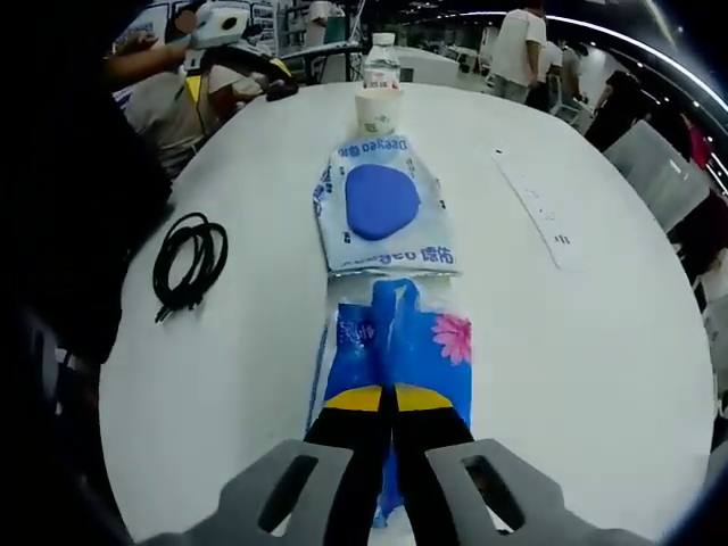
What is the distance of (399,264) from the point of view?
0.671 feet

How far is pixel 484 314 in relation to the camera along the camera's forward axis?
0.627ft

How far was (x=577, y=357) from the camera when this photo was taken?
16.7 centimetres

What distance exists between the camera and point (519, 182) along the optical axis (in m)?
0.30

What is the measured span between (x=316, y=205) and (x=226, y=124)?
0.51 m

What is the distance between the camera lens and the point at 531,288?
207mm

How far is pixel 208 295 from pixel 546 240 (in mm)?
377

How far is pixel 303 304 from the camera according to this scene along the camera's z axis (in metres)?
0.19

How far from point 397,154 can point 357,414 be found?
0.945ft

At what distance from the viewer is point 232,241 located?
226 mm

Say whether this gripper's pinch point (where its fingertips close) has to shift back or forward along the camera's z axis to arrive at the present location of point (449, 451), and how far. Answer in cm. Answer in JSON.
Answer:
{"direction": "back", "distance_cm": 6.7}

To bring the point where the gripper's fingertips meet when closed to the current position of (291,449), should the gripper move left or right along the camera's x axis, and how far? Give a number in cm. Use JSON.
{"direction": "left", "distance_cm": 4.0}

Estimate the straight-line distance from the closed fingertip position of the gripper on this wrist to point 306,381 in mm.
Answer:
76

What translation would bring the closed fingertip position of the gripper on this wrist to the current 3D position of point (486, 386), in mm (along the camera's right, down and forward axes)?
(67, 27, 31)

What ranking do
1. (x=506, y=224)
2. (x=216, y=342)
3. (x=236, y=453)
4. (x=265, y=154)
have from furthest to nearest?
(x=265, y=154), (x=506, y=224), (x=216, y=342), (x=236, y=453)

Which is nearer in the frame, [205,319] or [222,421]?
[222,421]

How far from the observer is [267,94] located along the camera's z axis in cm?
49.8

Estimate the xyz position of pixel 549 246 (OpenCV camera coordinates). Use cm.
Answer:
(20.0, -3.8, 23.9)

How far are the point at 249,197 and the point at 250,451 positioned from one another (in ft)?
0.93

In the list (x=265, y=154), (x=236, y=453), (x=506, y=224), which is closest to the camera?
(x=236, y=453)

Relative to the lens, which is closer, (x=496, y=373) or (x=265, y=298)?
(x=496, y=373)

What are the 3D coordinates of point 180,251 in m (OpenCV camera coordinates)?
(-0.250, -0.032, 0.217)

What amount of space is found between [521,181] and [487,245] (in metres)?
0.17

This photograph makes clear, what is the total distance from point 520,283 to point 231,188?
0.38 m

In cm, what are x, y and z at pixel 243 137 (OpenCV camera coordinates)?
(-29.0, -29.2, 37.5)

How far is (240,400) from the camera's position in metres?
0.14

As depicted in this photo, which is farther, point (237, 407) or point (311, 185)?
point (311, 185)
